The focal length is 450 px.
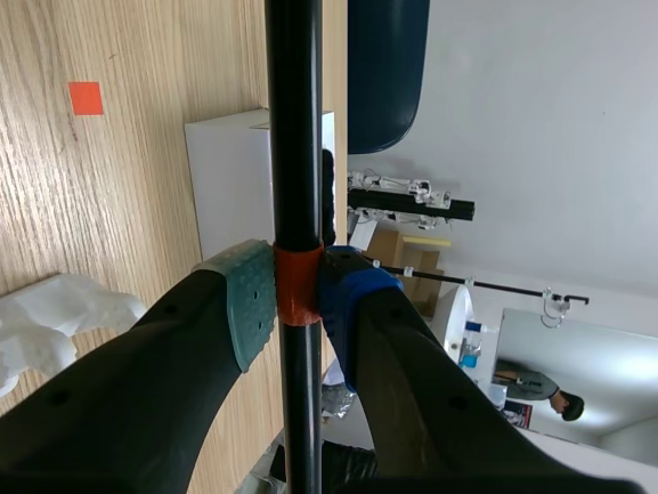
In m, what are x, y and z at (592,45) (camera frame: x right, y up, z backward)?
(0.705, 0.541, -1.163)

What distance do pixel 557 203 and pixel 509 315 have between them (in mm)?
826

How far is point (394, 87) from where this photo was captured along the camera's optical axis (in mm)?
623

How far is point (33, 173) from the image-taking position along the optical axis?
0.807ft

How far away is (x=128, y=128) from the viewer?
0.296 meters

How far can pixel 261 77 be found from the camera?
1.375 feet

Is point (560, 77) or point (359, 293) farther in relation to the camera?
point (560, 77)

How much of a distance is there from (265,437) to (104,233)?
0.346m

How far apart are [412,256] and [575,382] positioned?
4.519 ft

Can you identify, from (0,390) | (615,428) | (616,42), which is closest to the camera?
(0,390)

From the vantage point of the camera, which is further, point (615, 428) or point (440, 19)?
point (615, 428)

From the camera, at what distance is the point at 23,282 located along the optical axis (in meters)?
0.250

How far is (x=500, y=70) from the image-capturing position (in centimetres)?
132.3

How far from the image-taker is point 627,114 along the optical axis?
129.0cm

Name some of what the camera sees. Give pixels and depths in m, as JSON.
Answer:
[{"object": "black charging rod", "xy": [294, 113], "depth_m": 0.096}]

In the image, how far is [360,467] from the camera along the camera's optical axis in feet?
6.500

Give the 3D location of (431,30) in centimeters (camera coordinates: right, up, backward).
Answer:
(30.3, 63.9, -130.1)

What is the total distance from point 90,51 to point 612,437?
136.77 inches
